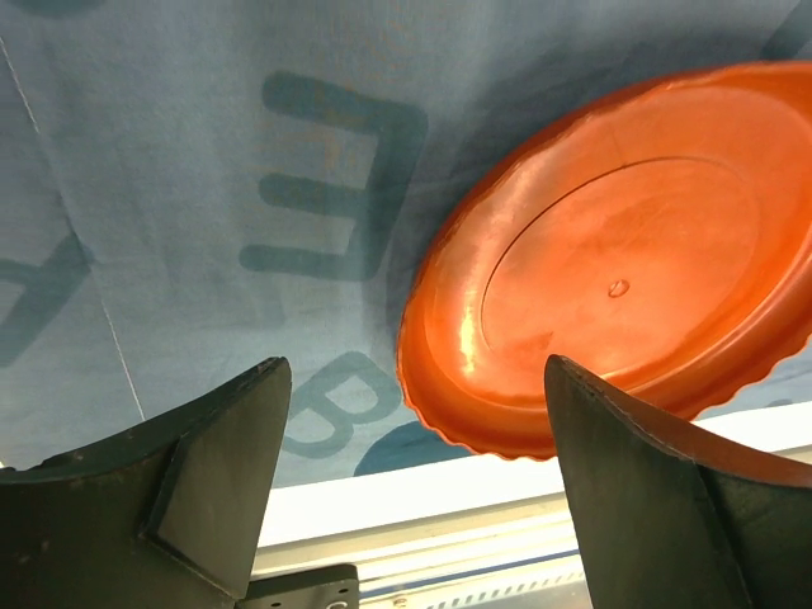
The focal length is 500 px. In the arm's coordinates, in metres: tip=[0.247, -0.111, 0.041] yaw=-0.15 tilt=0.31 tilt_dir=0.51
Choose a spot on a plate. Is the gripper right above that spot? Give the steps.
Plate: at (609, 292)
Spot straight below the gripper: (405, 337)
Gap right in the picture ≈ 0.081 m
Gap up in the picture ≈ -0.005 m, after correcting for the viewing angle (in raw pixels, the point is above the landing spot)
Picture right, in the arm's axes = (cos(yaw), sin(yaw)) = (cos(-0.15), sin(-0.15)) = (0.989, -0.149)
Picture up, in the arm's axes = (-sin(yaw), cos(yaw)) = (0.149, 0.989)
Move = gap right * picture right + gap up * picture up = 0.081 * (0.989, -0.149) + (-0.005) * (0.149, 0.989) = (0.079, -0.017) m
Target = tip + move = (0.247, -0.111) + (0.079, -0.017) = (0.326, -0.128) m
Length of the move = sqrt(0.079^2 + (-0.017)^2) = 0.081 m
Lined up (within 0.02 m)? 0.081 >= 0.02, so no
